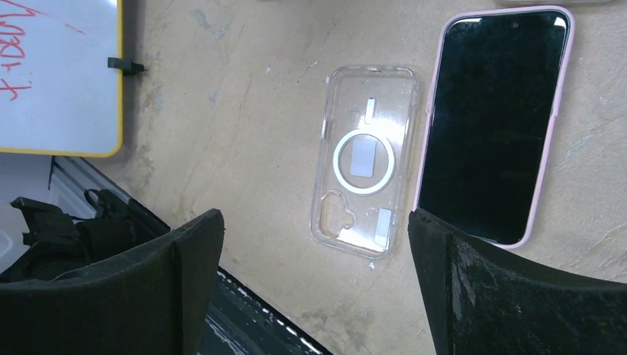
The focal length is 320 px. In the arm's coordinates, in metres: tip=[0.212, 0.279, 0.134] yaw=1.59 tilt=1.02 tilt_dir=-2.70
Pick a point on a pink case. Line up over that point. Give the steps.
Pink case: pixel (492, 126)
Going straight down, the gripper lands at: (404, 201)
Gap right in the picture ≈ 0.063 m
Gap up in the picture ≈ 0.052 m
Picture right, in the arm's axes = (cos(yaw), sin(yaw)) = (cos(1.59), sin(1.59)) = (-0.019, 1.000)
Picture up, in the arm's axes = (-sin(yaw), cos(yaw)) = (-1.000, -0.019)
Move = gap right · picture right + gap up · picture up = 0.063 · (-0.019, 1.000) + 0.052 · (-1.000, -0.019) = (-0.053, 0.062) m
New position = tip + move = (0.212, 0.279) + (-0.053, 0.062) = (0.159, 0.341) m
Length of the move = √((-0.053)² + 0.062²) = 0.082 m
Already lined up (within 0.02 m)? 0.082 ≥ 0.02, so no
